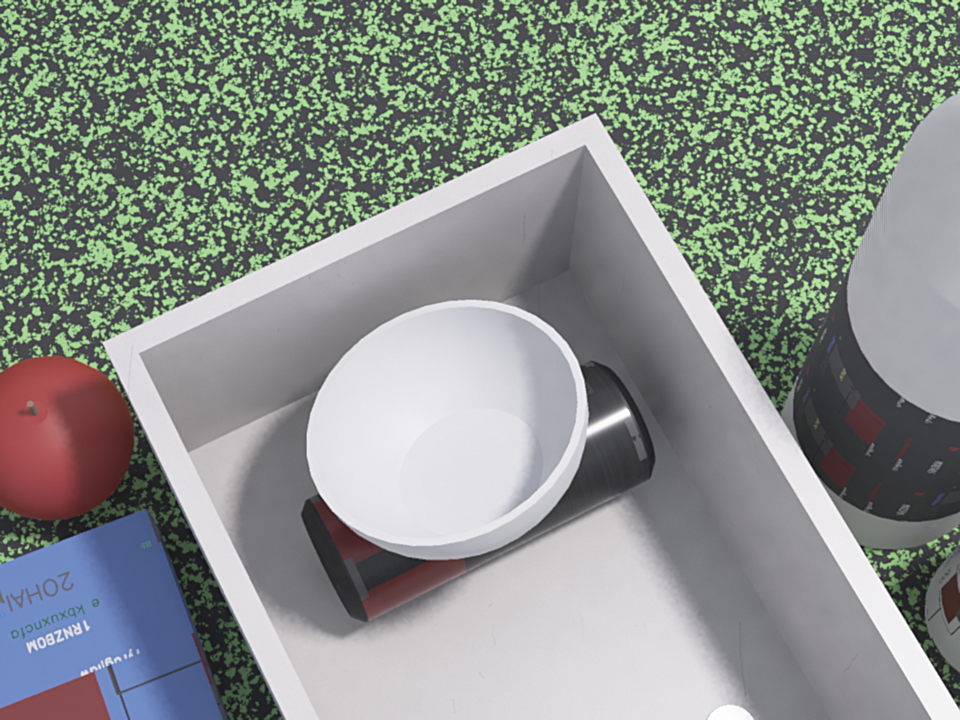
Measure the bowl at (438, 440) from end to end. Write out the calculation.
True size ≈ 10.4 cm
Edge pixels: (351, 528), (552, 328)
Size in the image = √((552 − 351)² + (528 − 328)²) = 284 px
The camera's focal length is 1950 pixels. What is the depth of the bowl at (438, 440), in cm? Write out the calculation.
Distance from the camera = focal length × true size ÷ size in the image = 1950 × 10.4 ÷ 284 = 71.4 cm
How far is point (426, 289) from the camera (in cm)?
77.3
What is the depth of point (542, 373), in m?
0.73
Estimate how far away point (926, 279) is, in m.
0.58
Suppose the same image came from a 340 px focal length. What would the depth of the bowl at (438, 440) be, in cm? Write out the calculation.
Distance from the camera = focal length × true size ÷ size in the image = 340 × 10.4 ÷ 284 = 12.5 cm
